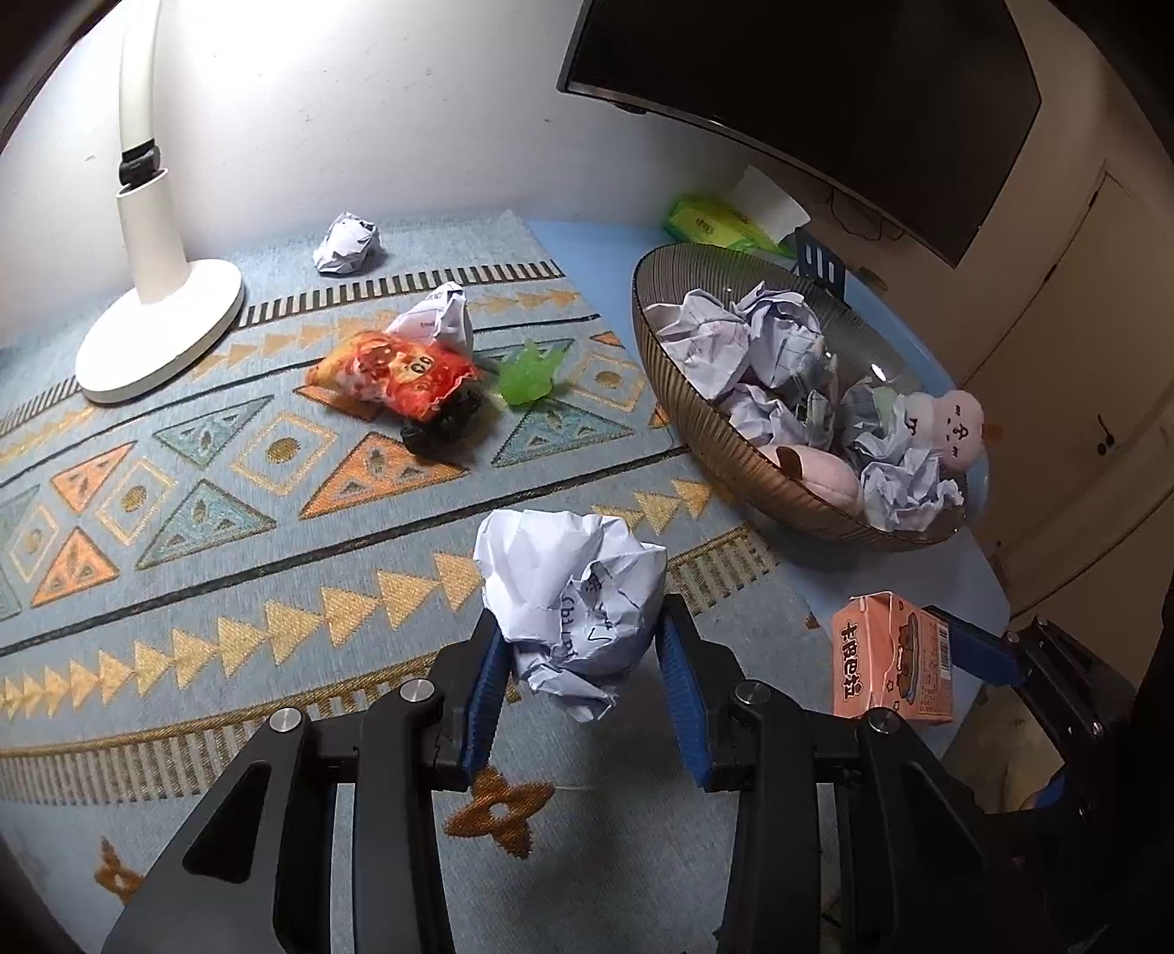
Would the green tissue pack at column 708, row 223 need a longer hook than the orange snack packet at column 396, row 374 to pull it in to the camera?
yes
To widen the gap between the green tissue pack at column 708, row 223 and the pink plush toy at column 954, row 430 by moving only the green tissue pack at column 708, row 223, should it be shoved left or right in the image?
left
If the pink plush toy at column 954, row 430 and the crumpled paper ball at column 573, row 587 traded places, would the crumpled paper ball at column 573, row 587 then be on the left or right of the pink plush toy at column 954, row 430 in the photo?
right
Of the orange snack packet at column 396, row 374 or the crumpled paper ball at column 573, row 587, which would a left-moving sweep hit last?
the orange snack packet
If the orange snack packet at column 396, row 374 were pushed directly toward the centre of the photo, which way would it move in the image, left or right?
right
Would the green tissue pack at column 708, row 223 need a longer hook than the pink plush toy at column 954, row 430 to pull it in to the camera?
yes
